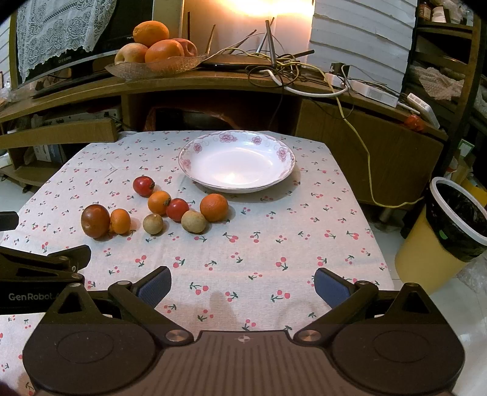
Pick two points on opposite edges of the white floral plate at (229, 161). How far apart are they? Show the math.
True size ≈ 17.6 cm
Edge pixels: (178, 162), (294, 162)
Apparent size = 294 - 178 = 116 px
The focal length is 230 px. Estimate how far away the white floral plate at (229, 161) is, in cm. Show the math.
Distance = focal length × true size / apparent size = 230 × 17.6 / 116 = 34.9 cm
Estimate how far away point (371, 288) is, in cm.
7.9
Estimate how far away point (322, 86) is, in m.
0.437
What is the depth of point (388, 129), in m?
0.431
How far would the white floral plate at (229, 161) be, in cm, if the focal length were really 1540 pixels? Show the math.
Distance = focal length × true size / apparent size = 1540 × 17.6 / 116 = 233.7 cm
